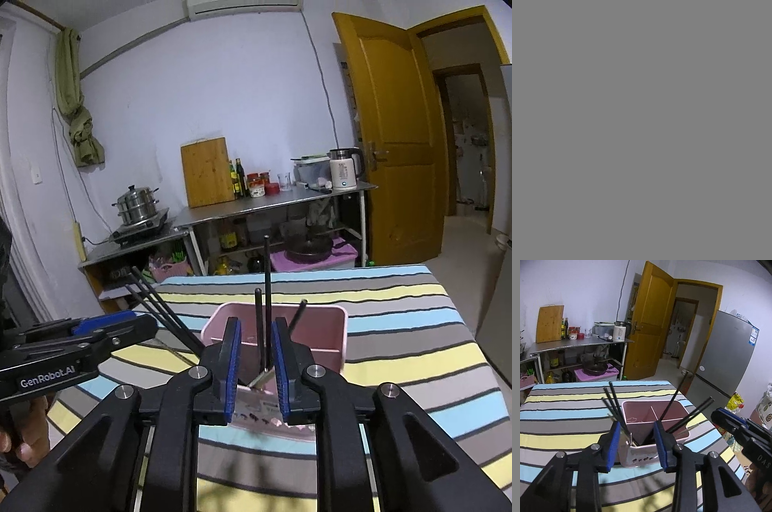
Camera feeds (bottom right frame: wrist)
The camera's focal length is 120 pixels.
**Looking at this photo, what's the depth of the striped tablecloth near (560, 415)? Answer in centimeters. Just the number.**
30.4

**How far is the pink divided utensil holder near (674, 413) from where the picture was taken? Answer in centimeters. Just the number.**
29.4

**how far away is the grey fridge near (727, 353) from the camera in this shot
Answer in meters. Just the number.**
0.932

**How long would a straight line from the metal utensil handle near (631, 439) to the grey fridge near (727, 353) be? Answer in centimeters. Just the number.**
118.1

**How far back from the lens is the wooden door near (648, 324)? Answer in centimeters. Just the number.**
158.0

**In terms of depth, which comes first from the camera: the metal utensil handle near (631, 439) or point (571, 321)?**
metal utensil handle near (631, 439)

